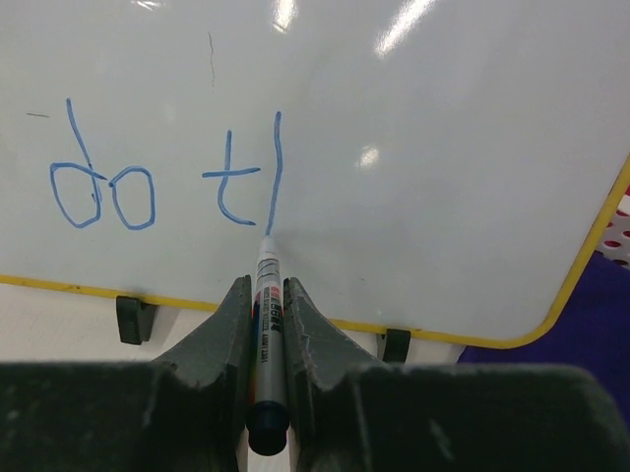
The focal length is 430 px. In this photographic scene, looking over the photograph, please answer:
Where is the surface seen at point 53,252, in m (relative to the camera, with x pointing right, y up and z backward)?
(-0.153, -0.009, -0.234)

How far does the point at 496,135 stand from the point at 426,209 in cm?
4.6

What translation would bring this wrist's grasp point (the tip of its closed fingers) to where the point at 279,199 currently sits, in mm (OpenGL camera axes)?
(-2, 36, -69)

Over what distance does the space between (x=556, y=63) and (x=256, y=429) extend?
186 mm

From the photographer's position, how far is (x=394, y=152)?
204 millimetres

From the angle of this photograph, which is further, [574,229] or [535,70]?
[574,229]

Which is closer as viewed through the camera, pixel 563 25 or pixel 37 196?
pixel 563 25

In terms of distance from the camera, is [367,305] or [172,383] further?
[367,305]

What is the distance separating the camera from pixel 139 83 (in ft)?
0.623

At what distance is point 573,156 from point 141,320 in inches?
9.41

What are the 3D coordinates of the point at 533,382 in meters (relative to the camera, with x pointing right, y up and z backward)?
(0.017, -0.012, -0.035)

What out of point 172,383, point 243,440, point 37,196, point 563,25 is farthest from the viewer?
point 37,196

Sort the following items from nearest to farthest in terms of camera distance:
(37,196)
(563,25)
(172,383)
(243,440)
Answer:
1. (172,383)
2. (243,440)
3. (563,25)
4. (37,196)

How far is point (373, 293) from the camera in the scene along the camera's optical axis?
243 millimetres

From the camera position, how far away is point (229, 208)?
220 millimetres

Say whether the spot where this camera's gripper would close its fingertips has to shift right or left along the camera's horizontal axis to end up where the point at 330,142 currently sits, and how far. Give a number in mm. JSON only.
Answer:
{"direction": "right", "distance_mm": 23}

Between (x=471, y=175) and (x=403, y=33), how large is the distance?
7.3cm

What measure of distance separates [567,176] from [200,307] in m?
0.203

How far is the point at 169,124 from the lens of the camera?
0.199 metres

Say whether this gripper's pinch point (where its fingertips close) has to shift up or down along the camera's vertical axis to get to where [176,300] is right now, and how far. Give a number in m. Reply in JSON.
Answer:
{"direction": "down", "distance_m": 0.021}

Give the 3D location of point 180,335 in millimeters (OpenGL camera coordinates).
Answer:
(-85, -63, -261)

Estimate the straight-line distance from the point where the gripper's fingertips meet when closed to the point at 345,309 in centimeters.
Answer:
10.8

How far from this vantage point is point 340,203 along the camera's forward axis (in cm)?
21.8

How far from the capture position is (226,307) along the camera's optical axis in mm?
111

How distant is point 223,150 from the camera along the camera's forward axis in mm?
205

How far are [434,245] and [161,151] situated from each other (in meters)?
0.147

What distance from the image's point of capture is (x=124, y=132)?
0.661 feet
